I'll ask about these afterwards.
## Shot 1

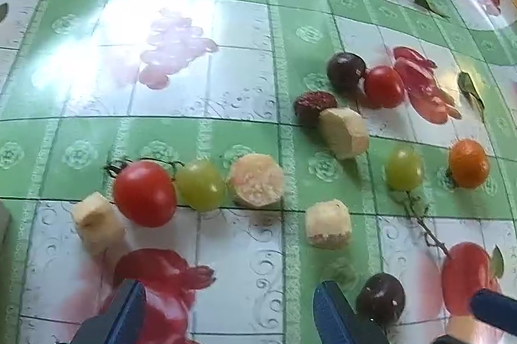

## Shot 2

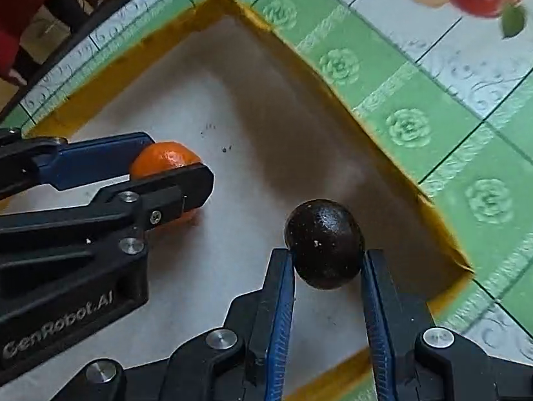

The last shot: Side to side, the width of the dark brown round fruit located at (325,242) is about 2.2 cm.
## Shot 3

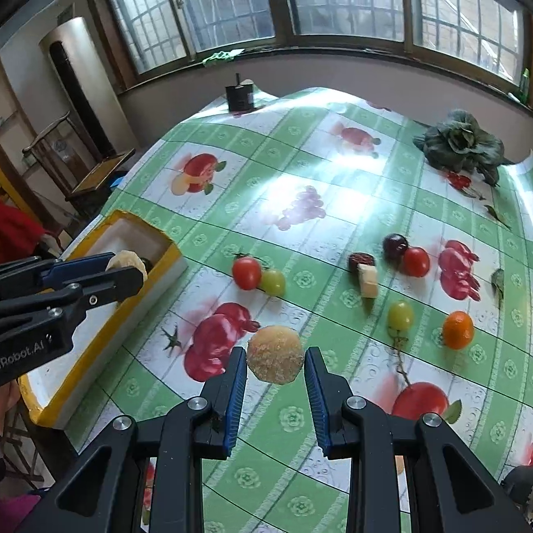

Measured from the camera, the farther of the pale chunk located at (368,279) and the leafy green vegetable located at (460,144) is the leafy green vegetable.
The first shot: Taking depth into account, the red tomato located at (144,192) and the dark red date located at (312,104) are 11.5 cm apart.
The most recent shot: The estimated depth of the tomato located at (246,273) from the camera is 24.8 cm.
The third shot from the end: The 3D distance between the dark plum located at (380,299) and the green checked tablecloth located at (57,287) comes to 16.7 cm.
